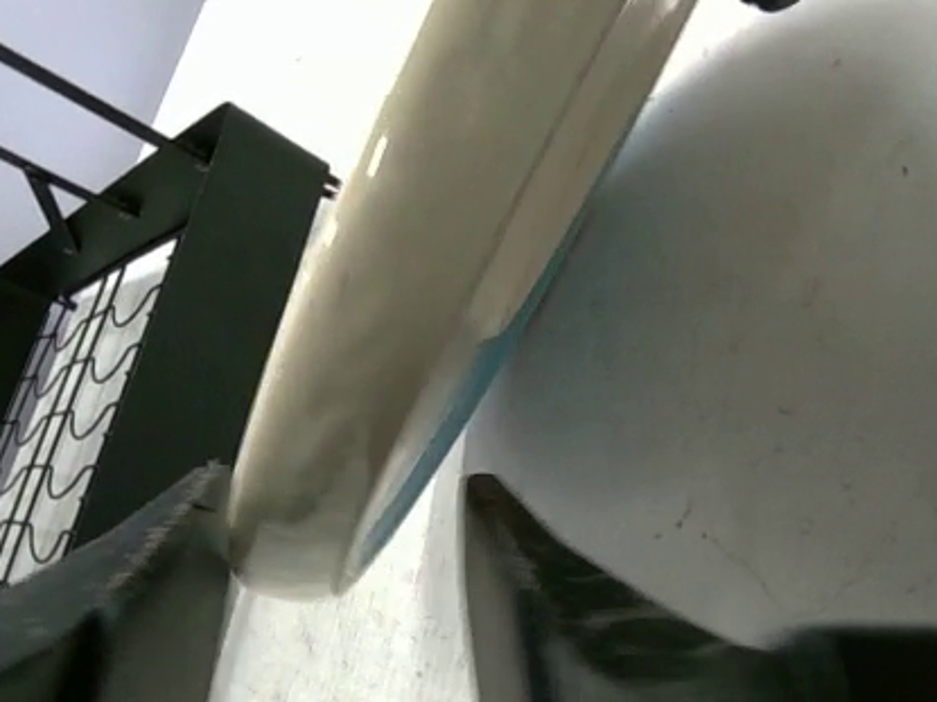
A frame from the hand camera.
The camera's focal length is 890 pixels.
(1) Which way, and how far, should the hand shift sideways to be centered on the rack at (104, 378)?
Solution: 5.9 in to the left
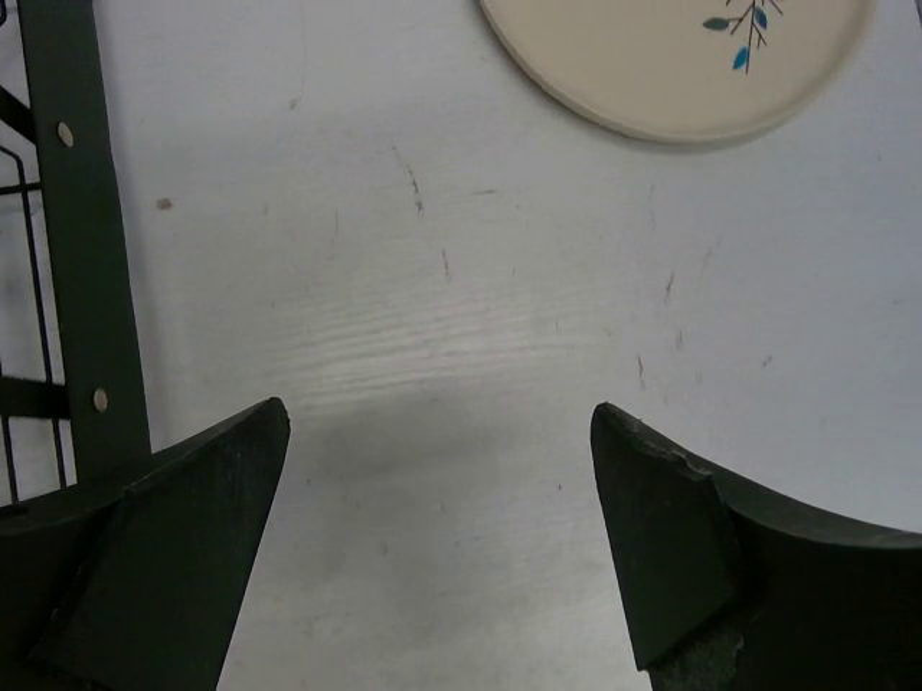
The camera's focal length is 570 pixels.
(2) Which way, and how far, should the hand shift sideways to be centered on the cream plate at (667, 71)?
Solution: 4.2 in to the right
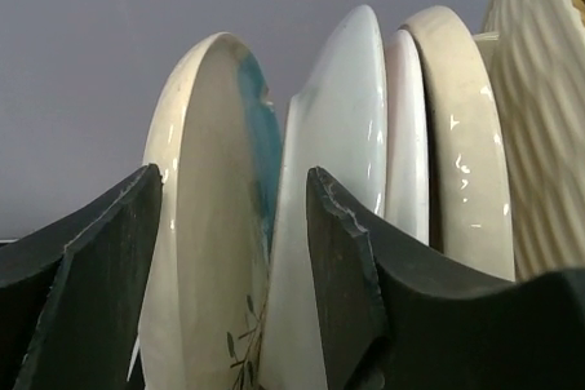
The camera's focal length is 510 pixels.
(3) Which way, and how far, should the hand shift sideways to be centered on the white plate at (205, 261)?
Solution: 0.4 in to the left
